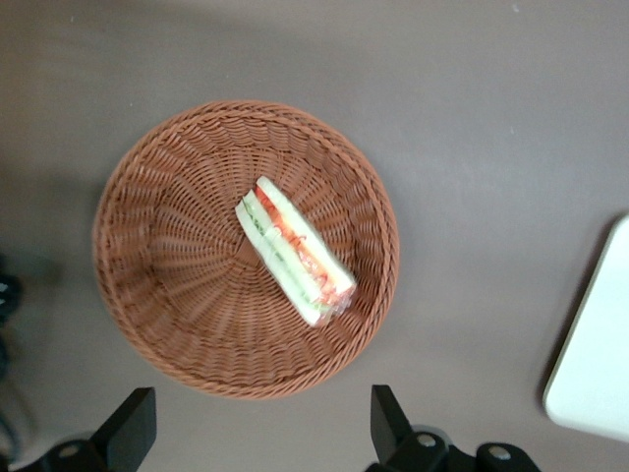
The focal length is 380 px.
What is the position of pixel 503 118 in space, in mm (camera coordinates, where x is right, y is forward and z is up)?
(199, 406, 131)

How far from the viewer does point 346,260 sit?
40.9 cm

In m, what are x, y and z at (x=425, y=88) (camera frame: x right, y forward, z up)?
(0.113, 0.397, 0.160)

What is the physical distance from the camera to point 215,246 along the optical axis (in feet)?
1.313

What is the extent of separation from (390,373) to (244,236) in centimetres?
23.4

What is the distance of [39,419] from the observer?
443 millimetres

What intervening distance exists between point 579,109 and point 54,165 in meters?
0.560

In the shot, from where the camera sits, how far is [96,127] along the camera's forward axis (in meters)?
0.391

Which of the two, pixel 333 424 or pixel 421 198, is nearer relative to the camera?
pixel 421 198

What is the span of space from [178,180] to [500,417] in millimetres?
467

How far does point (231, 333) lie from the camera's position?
41.9 centimetres

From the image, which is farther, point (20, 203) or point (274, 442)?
point (274, 442)

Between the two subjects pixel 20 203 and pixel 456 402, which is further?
pixel 456 402

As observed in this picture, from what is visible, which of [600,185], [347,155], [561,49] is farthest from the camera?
[600,185]

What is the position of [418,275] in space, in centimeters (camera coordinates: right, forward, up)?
(11.4, 43.1, -3.9)

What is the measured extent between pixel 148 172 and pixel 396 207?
0.255 meters

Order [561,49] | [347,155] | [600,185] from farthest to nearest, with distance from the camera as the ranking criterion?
[600,185], [561,49], [347,155]

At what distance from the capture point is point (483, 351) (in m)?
0.449

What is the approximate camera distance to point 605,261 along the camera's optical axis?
0.432 meters

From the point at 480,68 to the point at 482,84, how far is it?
1.6cm

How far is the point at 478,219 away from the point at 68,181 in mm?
443

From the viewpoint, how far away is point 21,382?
1.423 feet

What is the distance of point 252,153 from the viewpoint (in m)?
0.387
